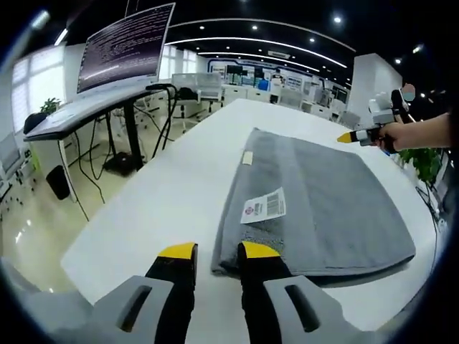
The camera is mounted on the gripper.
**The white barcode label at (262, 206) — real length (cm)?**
4.8 cm.

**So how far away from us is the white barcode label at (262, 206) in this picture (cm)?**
15.5 cm.

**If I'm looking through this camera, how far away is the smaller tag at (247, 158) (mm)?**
267 mm.

